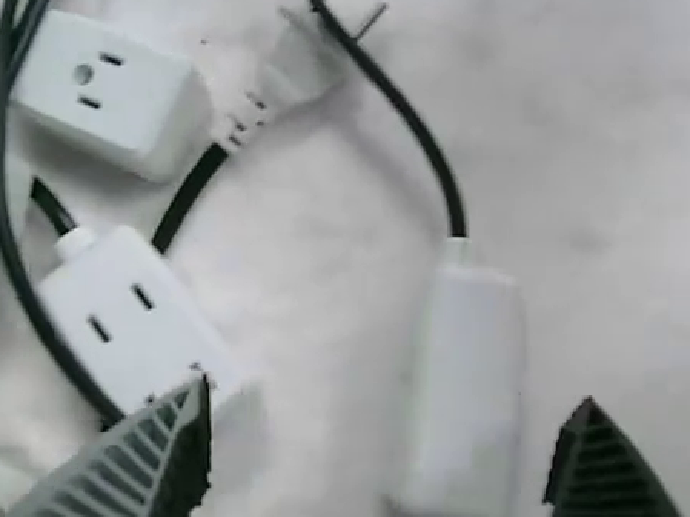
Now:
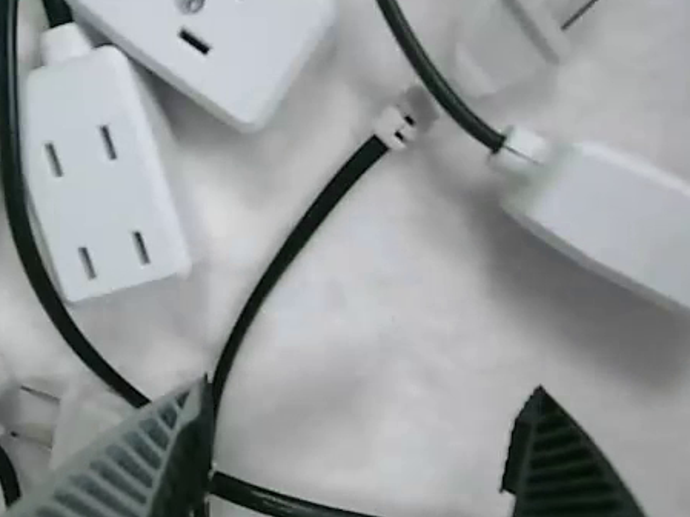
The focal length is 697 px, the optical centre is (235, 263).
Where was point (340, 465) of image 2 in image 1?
hidden
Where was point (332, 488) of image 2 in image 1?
hidden
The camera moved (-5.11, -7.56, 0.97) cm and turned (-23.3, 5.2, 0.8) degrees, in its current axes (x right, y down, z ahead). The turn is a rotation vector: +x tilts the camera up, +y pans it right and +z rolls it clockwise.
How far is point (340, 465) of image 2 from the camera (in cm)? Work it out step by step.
In image 1: hidden, so can't triangulate
Estimated depth ≈ 15.7 cm
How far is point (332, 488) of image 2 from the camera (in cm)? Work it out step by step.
In image 1: hidden, so can't triangulate
Estimated depth ≈ 15.9 cm
